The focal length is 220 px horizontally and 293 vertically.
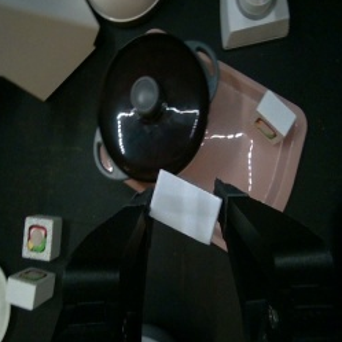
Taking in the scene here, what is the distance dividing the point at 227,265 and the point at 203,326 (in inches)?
2.85

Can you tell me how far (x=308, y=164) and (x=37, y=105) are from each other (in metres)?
0.434

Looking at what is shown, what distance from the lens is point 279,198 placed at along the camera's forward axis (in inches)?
11.52

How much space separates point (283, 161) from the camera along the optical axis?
29.6 cm

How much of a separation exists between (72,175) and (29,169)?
8.0 centimetres

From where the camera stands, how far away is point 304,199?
0.966 ft

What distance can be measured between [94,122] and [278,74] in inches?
11.31

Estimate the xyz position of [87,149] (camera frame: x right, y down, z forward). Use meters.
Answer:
(-0.134, -0.026, 0.347)

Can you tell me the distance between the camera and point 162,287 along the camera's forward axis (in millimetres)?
318

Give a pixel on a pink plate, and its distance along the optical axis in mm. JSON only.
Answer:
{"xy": [258, 155], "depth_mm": 303}

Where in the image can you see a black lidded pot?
[151, 111]

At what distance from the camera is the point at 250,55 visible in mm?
317

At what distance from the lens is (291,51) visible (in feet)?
1.008

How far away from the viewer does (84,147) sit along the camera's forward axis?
34.8cm

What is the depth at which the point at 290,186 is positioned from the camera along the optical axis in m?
0.291

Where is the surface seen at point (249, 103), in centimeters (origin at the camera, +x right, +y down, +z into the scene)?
(11.4, -7.3, 31.0)
